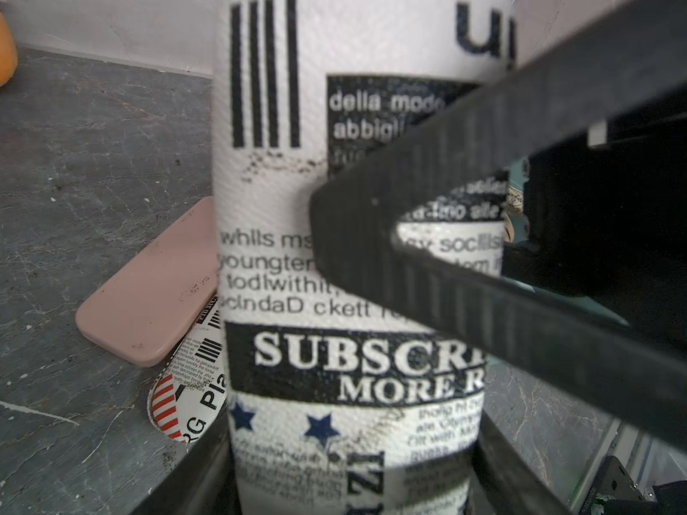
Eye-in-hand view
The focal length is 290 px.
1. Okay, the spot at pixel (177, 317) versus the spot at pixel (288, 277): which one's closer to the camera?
The spot at pixel (288, 277).
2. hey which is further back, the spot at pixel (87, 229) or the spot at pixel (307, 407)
The spot at pixel (87, 229).
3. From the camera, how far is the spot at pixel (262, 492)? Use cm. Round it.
7 cm.
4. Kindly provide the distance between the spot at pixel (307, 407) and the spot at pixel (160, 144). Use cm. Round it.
41 cm.
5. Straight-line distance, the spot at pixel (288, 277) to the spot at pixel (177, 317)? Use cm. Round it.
24 cm.
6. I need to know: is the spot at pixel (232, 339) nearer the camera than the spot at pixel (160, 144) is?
Yes.
